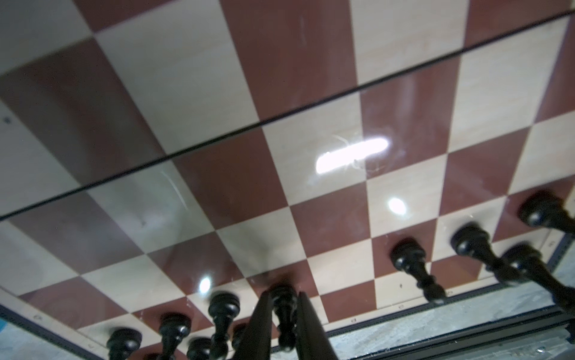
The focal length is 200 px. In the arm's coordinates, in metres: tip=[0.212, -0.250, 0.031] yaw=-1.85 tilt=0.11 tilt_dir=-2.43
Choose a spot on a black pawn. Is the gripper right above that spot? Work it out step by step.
Black pawn: pixel (281, 299)
Spot straight below the gripper: (280, 286)
Gap right in the picture ≈ 0.001 m
Gap up in the picture ≈ -0.006 m
Picture right, in the arm's axes = (cos(yaw), sin(yaw)) = (cos(-1.85), sin(-1.85)) = (-0.276, -0.961)
Picture up, in the arm's axes = (-sin(yaw), cos(yaw)) = (0.961, -0.276)
Move = gap right * picture right + gap up * picture up = 0.001 * (-0.276, -0.961) + (-0.006) * (0.961, -0.276) = (-0.006, 0.001) m
New position = tip + move = (0.212, -0.250) + (-0.006, 0.001) = (0.206, -0.249) m
Distance to move = sqrt((-0.006)^2 + 0.001^2) = 0.006 m
Lined up (within 0.02 m)? 0.006 < 0.02, so yes
